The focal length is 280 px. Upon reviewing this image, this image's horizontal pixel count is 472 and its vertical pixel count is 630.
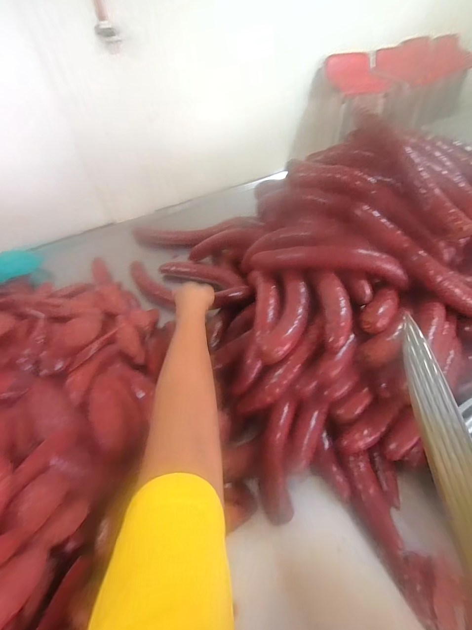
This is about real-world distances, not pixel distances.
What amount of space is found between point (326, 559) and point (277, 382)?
0.21 metres

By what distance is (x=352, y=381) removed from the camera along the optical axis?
38.9cm

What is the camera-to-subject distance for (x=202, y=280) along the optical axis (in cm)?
63.1

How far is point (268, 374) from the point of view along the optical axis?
1.301 feet

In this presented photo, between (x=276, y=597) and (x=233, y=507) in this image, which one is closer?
(x=276, y=597)

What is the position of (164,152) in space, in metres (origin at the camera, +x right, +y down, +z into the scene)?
(-0.609, -1.385, 2.357)

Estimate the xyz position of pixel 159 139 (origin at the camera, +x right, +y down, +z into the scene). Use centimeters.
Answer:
(-63.0, -144.5, 227.9)

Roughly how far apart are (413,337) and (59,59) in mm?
2189

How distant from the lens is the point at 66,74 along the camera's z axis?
1.56m

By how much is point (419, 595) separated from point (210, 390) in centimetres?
32.5

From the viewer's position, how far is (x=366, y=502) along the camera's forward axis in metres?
0.35

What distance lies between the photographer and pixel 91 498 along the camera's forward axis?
0.30m

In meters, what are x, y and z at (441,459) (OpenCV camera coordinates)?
(0.184, 0.129, 0.247)

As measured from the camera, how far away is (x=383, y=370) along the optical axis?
391 millimetres

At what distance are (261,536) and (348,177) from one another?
53.3 cm

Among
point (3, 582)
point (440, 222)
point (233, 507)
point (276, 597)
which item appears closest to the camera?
point (3, 582)

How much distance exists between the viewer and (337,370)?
0.37 metres

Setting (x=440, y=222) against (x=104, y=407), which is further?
(x=440, y=222)

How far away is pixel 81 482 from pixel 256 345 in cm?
25.8

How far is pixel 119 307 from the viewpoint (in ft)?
1.92

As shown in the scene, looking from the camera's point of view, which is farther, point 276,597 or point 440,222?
point 440,222

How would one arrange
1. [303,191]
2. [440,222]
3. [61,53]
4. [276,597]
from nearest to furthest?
[276,597] → [440,222] → [303,191] → [61,53]

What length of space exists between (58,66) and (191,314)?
1.96 meters
